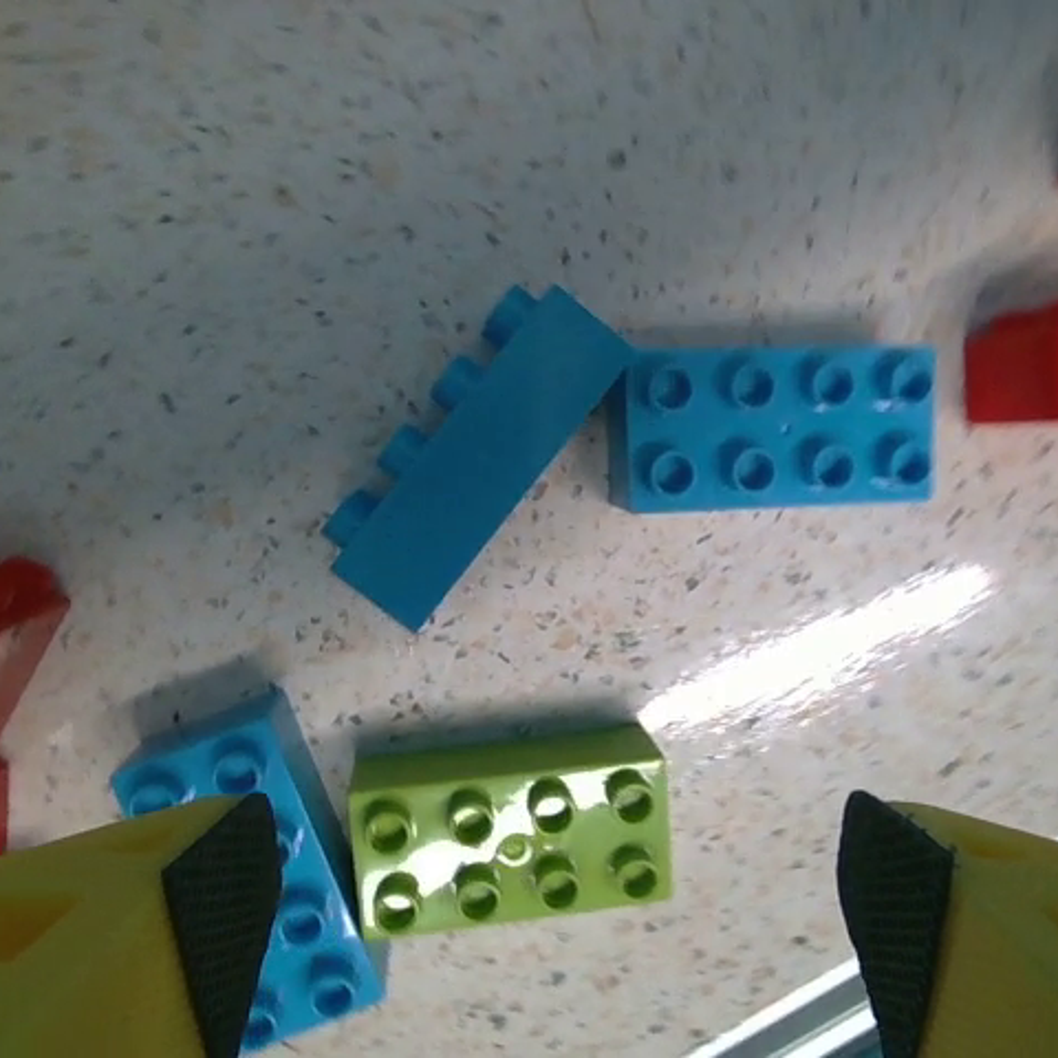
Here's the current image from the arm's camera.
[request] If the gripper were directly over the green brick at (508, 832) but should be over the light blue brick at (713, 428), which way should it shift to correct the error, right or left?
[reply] right
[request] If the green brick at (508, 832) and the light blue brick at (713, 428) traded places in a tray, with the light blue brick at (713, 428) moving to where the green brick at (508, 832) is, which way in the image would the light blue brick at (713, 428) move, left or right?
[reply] left
